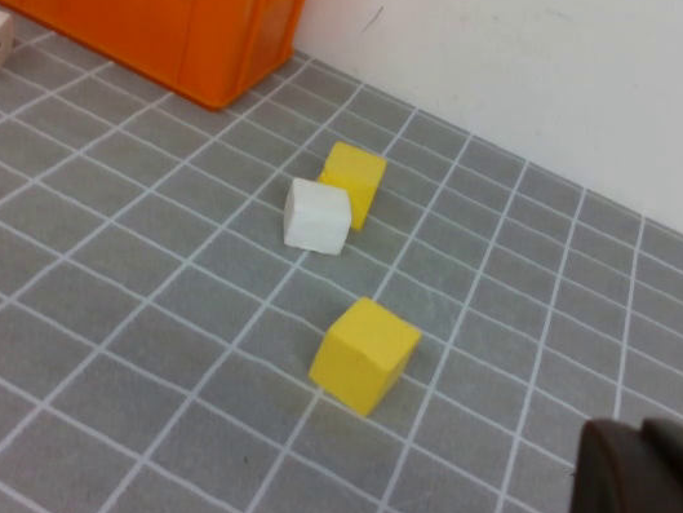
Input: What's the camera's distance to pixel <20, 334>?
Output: ~0.347 m
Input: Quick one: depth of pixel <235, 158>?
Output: ~0.506 m
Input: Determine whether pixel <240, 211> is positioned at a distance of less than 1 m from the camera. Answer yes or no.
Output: Yes
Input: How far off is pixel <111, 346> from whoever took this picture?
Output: ~0.358 m
